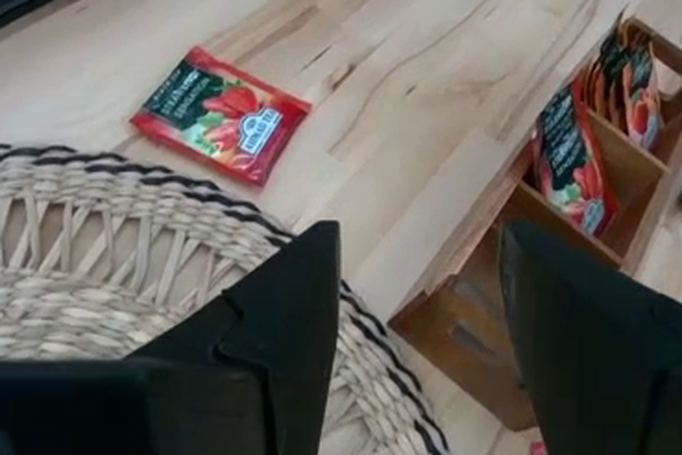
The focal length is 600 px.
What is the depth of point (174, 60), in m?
0.336
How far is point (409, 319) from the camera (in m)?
0.272
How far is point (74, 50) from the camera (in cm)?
32.0
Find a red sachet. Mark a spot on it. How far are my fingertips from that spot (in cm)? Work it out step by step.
Where the fingertips would meet: at (425, 249), depth ≈ 11.0 cm
Red sachet: at (215, 113), depth ≈ 32.0 cm
Ahead = object depth − fingertip depth = 32.0 − 11.0 = 21.0 cm
Right of the fingertips ≈ -9.2 cm
Down from the fingertips ≈ -3.5 cm
Total distance = √(ahead² + right² + down²) = √(21.0² + (-9.2)² + (-3.5)²) = 23.2 cm
